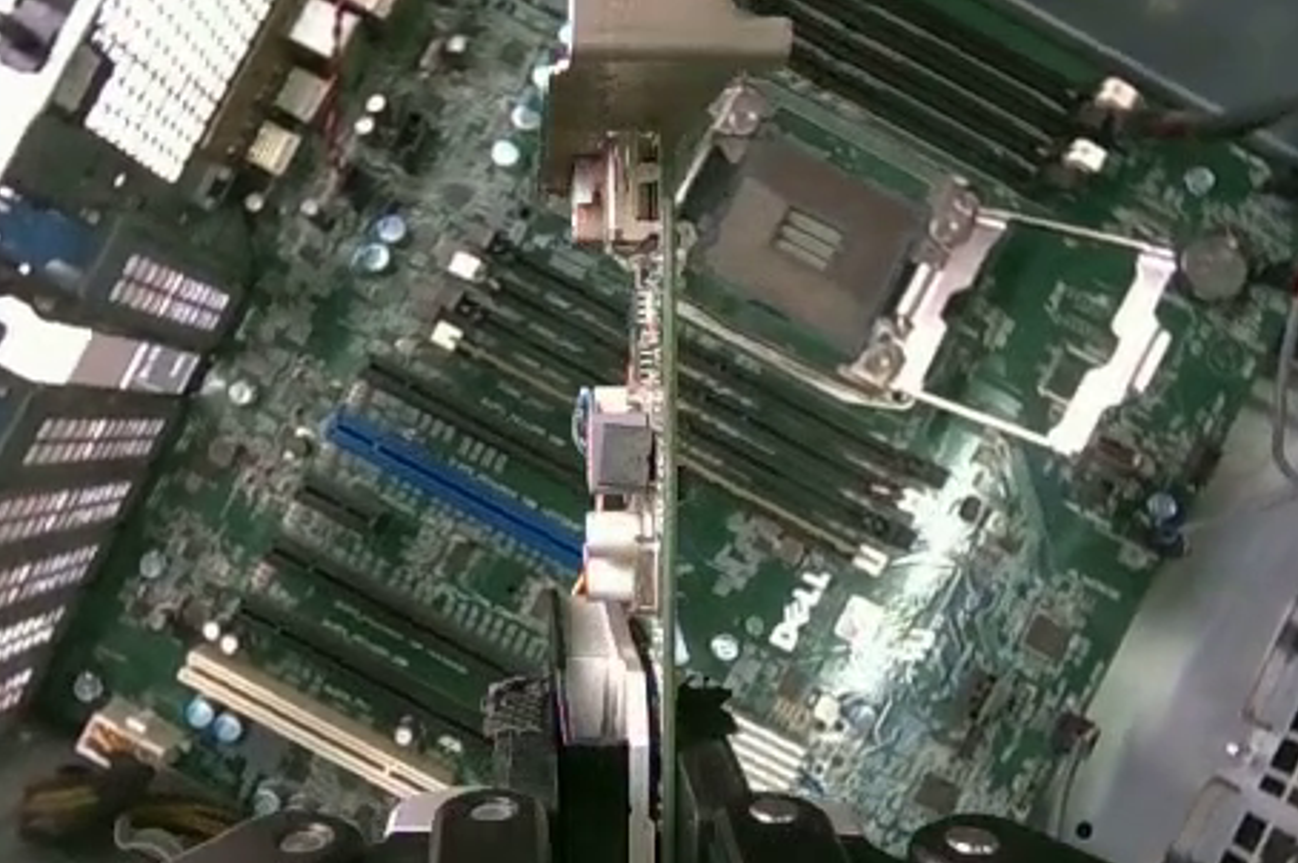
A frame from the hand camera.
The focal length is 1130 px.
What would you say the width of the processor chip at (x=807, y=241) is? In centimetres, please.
6.0 centimetres
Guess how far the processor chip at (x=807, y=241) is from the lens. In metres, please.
0.342 metres
